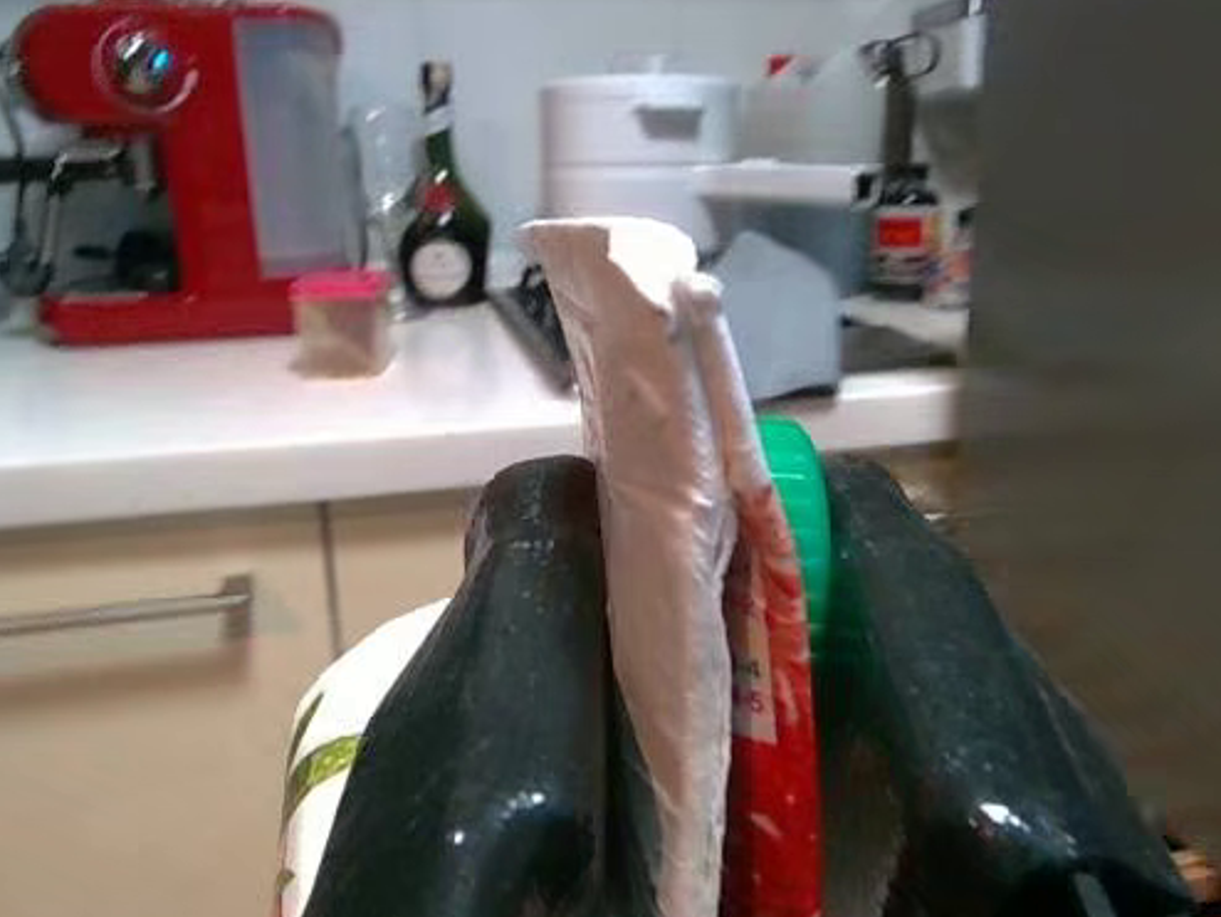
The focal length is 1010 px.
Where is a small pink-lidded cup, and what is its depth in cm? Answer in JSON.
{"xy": [339, 325], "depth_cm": 69.5}
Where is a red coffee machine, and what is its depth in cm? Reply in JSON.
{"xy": [156, 169], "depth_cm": 84.3}
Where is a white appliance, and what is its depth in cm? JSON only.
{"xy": [638, 142], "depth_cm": 87.4}
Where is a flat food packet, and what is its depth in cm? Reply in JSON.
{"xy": [673, 621], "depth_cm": 6.3}
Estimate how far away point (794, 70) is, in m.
1.023
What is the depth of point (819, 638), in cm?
7.0
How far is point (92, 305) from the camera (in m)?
0.834
